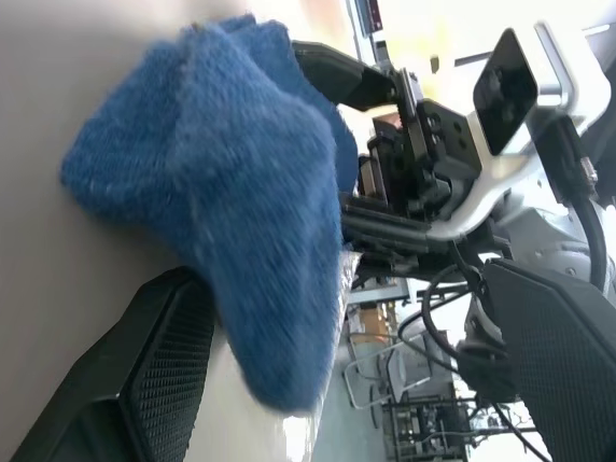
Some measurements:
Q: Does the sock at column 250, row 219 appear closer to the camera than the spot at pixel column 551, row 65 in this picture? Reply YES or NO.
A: YES
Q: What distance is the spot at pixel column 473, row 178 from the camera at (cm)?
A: 19.7 cm from the camera.
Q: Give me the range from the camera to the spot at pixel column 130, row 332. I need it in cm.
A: Depth: 6.7 cm.
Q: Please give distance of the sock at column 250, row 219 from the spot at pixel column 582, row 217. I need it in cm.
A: About 13.2 cm.
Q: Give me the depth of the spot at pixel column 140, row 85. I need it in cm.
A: Its depth is about 8.1 cm.
